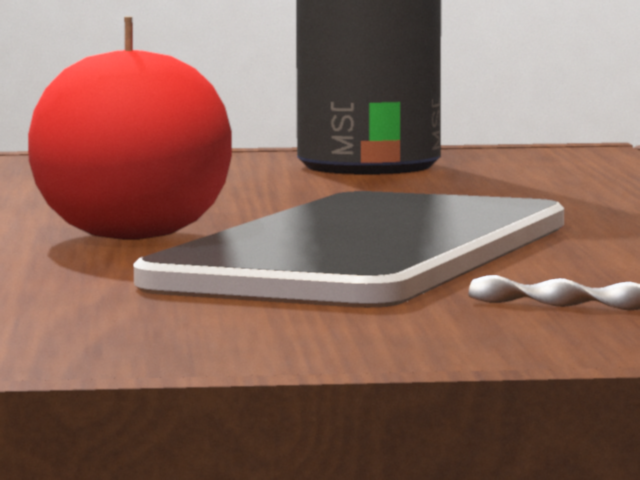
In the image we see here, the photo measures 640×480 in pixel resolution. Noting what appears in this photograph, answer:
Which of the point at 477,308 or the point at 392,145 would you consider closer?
the point at 477,308

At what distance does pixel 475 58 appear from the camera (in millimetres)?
3825

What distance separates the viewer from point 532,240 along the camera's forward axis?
721mm

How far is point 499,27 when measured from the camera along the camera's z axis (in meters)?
3.800

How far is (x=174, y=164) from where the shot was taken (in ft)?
2.325

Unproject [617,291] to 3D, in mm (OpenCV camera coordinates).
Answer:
(74, 13, 613)

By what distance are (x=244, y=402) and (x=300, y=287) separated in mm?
102

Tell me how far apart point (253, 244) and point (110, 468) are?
15.6cm

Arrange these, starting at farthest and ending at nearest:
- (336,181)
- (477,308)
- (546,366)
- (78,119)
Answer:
(336,181) → (78,119) → (477,308) → (546,366)

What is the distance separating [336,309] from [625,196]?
0.233 metres

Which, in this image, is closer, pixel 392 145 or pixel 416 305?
pixel 416 305

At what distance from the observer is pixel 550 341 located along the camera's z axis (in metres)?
0.574

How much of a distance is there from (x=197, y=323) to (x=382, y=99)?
11.59 inches

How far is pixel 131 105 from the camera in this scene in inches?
27.80

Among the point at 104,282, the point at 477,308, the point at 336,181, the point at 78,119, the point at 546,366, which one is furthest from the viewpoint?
the point at 336,181

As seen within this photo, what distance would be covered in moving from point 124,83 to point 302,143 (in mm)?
195

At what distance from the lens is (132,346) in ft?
1.872

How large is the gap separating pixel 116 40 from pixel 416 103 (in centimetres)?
326.1

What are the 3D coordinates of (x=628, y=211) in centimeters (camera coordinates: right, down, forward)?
(9.9, -0.9, 79.0)

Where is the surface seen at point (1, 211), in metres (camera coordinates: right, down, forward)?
(-0.103, -0.009, 0.798)

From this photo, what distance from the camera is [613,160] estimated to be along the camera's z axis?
0.928 metres

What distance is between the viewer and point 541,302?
618mm

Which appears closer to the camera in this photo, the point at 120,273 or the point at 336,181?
the point at 120,273
